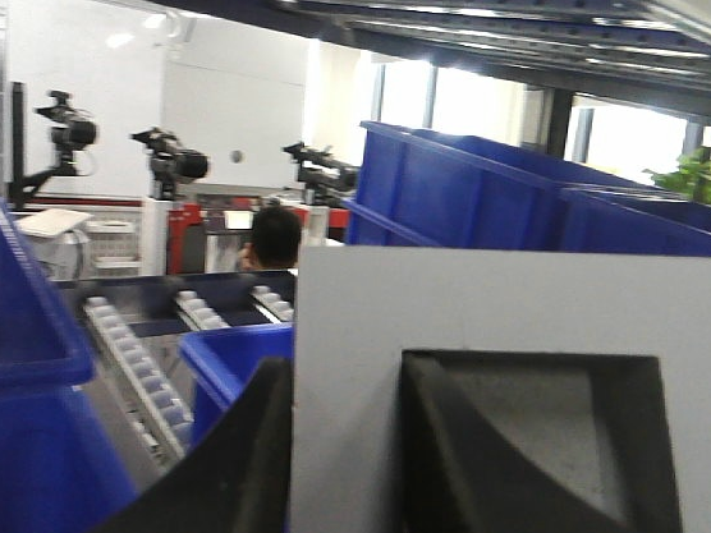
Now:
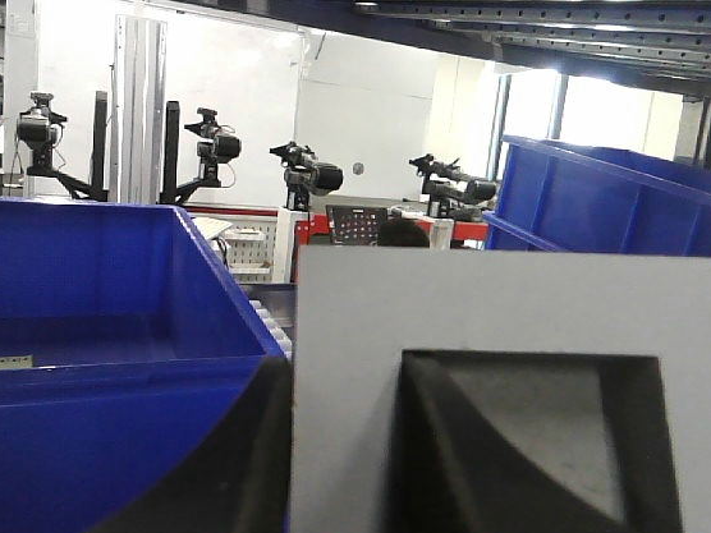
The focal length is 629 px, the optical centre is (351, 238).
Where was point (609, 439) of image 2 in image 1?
moved
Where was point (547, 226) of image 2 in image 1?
[403, 212]
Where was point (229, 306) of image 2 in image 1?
[37, 305]
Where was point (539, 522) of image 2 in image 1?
on the gripper
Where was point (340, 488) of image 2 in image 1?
moved
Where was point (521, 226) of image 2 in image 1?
[379, 212]
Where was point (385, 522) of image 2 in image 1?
moved
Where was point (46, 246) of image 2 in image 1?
out of view
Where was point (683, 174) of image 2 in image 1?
[525, 159]
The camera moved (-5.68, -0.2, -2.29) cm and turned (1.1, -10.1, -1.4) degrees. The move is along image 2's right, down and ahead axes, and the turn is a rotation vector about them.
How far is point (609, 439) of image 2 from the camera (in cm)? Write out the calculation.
Same point in image 1: it moved, so can't triangulate
Depth by eye: about 12.6 cm
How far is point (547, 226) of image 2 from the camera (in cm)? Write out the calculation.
Same point in image 1: (403, 212)
Lens distortion: small
Corrected for the turn = (403, 212) rotated by (-1.1, 10.1, 1.4) degrees = (518, 226)
Parallax in x = 518 - 547 = -29 px
Pixels from centre = 518 - 351 = 167 px
Depth = (focal length * move right - pixels from centre * move ahead) / parallax = (629 * (-5.68) - 167 * (-2.29)) / (-29) = (-3572.72 - (-382.43)) / (-29) = -3190.29 / (-29) = 110.0 cm
